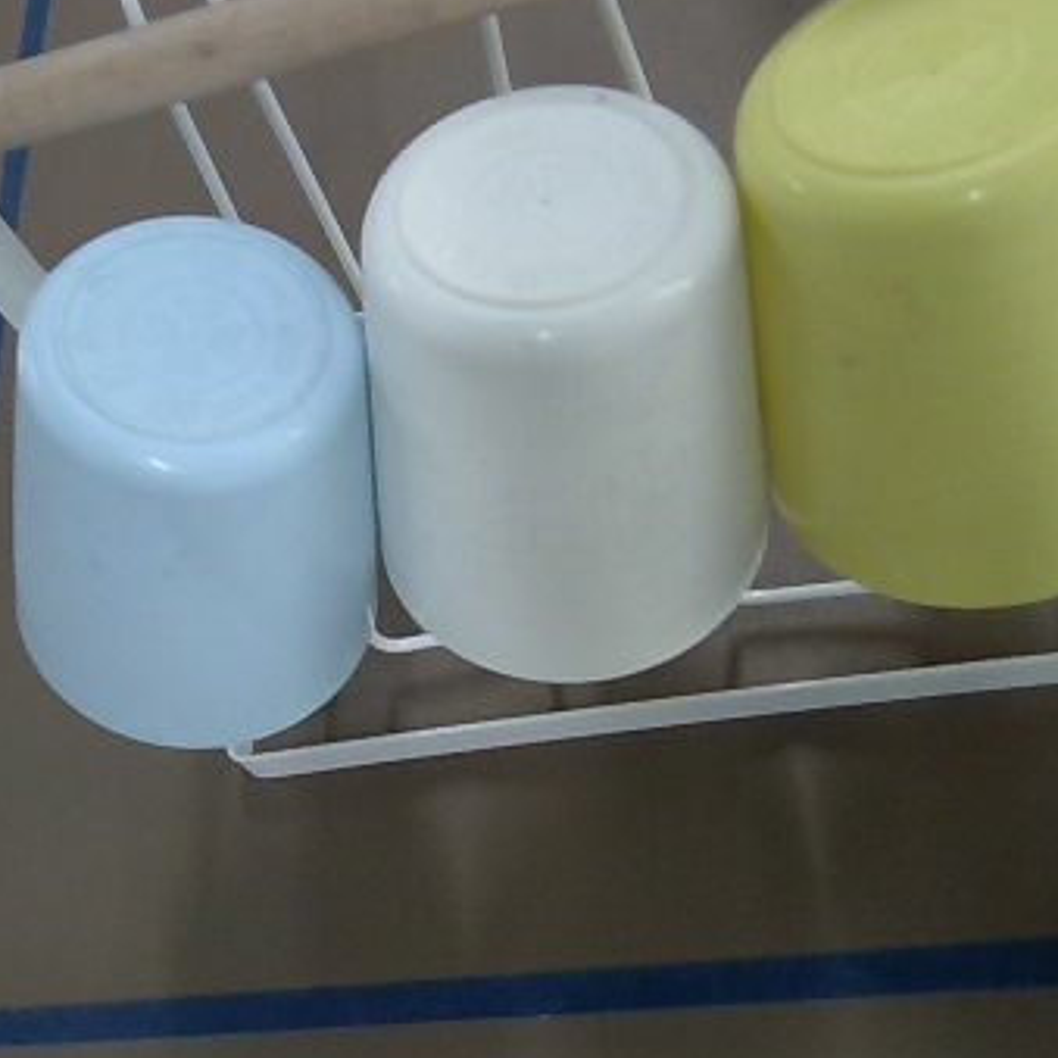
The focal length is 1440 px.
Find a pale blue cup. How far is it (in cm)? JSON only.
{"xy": [195, 544], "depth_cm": 23.5}
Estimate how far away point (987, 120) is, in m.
0.19
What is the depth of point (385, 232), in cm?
22.1
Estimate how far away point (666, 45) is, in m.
0.43
